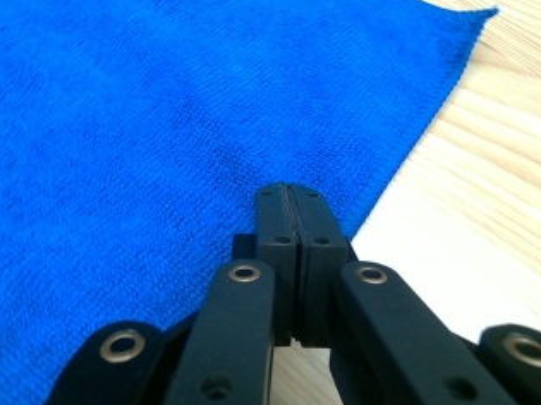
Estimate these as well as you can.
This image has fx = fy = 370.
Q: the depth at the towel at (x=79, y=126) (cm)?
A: 12.8cm.
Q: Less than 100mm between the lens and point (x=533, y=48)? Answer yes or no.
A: No.
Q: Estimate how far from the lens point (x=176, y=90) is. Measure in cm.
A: 13.5cm.
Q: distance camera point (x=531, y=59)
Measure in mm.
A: 160mm.
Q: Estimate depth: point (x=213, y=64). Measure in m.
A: 0.142m.
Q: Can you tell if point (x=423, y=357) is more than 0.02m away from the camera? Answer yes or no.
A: Yes.
